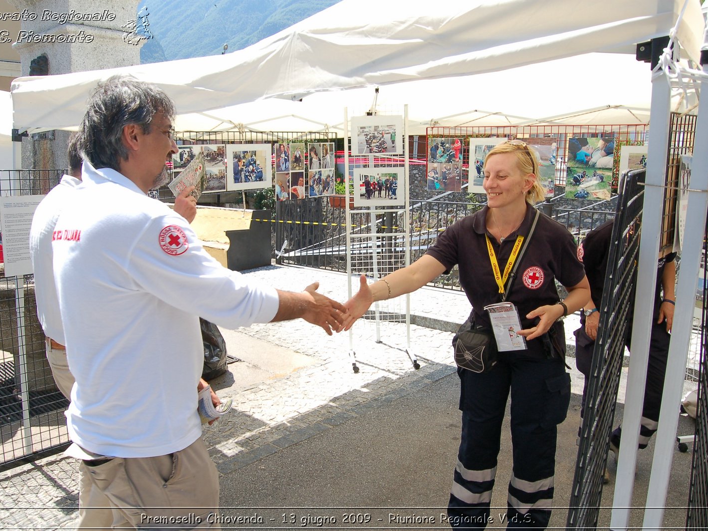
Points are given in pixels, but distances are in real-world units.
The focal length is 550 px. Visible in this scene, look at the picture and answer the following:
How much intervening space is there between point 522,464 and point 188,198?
2169mm

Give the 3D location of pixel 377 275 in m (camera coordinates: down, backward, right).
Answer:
(0.11, -6.41, 0.28)

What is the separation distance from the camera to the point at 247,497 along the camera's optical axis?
11.2ft

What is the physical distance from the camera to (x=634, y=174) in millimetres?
2004

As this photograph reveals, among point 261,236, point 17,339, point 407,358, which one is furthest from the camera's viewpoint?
point 261,236

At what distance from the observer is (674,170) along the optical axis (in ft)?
7.06

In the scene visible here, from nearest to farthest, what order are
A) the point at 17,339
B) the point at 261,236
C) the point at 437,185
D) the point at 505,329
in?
1. the point at 505,329
2. the point at 17,339
3. the point at 437,185
4. the point at 261,236

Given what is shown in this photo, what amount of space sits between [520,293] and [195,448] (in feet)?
5.30

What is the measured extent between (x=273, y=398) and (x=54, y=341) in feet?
7.44

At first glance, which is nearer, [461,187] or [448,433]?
[448,433]

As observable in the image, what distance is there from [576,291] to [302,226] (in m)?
9.12

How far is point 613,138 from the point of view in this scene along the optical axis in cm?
645

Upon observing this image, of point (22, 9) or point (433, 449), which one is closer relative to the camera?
point (433, 449)

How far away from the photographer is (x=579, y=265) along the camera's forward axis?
2.75 m

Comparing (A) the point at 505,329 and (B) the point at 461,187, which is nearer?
(A) the point at 505,329

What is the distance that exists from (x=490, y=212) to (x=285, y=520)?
2.09 meters

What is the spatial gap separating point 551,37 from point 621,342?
126cm

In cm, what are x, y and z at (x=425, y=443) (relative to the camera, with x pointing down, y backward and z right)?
(132, -411, 53)

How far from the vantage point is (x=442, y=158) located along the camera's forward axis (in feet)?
24.3

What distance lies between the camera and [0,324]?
3.85 metres

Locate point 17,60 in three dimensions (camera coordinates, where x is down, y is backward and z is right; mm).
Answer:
(-5235, -13874, -8609)

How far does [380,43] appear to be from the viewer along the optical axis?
2717mm

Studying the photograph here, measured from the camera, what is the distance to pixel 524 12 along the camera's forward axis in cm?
230
